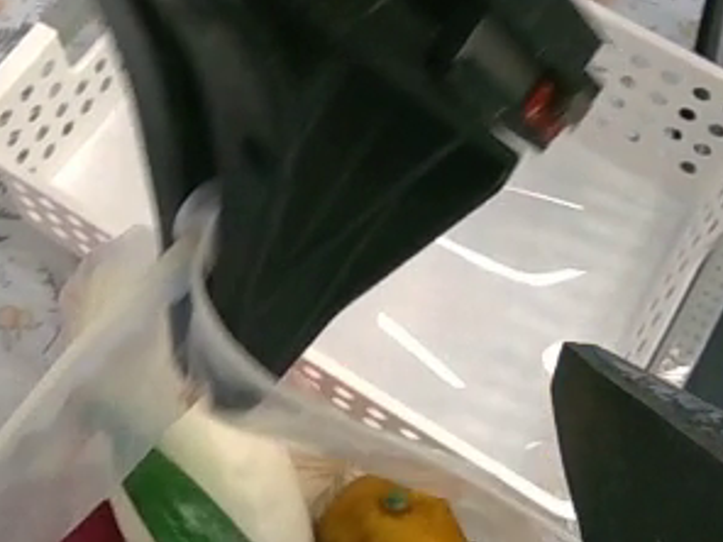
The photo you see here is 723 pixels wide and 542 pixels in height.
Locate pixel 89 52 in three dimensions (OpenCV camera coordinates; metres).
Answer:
(-0.128, -0.103, 0.481)

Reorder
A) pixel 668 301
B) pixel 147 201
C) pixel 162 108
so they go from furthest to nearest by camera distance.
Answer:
pixel 147 201, pixel 668 301, pixel 162 108

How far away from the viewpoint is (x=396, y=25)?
0.16m

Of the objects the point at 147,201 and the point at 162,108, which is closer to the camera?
the point at 162,108

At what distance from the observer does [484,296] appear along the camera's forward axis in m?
0.50

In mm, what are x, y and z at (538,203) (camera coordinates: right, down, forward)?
(84, -33, 519)

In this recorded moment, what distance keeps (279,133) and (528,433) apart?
335mm

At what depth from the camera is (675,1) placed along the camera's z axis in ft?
1.90

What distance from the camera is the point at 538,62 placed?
0.18 metres

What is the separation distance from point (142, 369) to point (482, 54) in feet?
0.32

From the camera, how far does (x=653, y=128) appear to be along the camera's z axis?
1.654 ft

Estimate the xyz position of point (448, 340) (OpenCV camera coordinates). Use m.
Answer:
(0.038, 0.031, 0.485)

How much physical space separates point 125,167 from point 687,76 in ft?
0.85

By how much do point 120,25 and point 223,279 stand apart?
0.163ft

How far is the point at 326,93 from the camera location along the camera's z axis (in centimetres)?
16.2

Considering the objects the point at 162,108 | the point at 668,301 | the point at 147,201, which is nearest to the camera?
the point at 162,108

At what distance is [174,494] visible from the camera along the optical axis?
0.29 metres

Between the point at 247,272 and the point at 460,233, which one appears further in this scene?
the point at 460,233

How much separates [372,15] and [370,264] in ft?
0.23

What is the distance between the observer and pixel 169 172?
7.46 inches

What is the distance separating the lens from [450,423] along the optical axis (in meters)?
0.47
